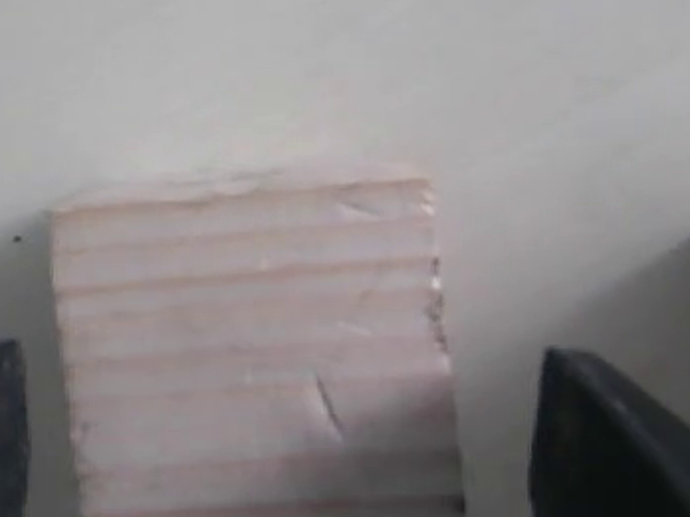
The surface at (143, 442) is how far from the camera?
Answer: About 12.5 centimeters
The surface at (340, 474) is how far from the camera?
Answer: About 12.8 centimeters
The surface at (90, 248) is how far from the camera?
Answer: About 12.2 centimeters
